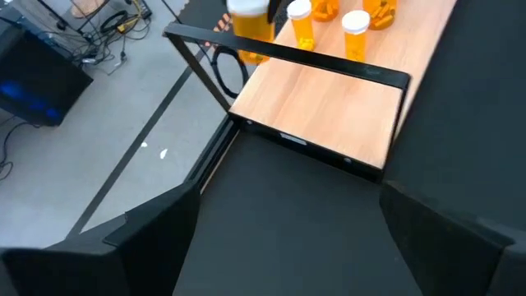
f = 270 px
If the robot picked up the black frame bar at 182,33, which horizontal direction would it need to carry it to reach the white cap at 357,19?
right
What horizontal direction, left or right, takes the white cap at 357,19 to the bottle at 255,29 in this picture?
left
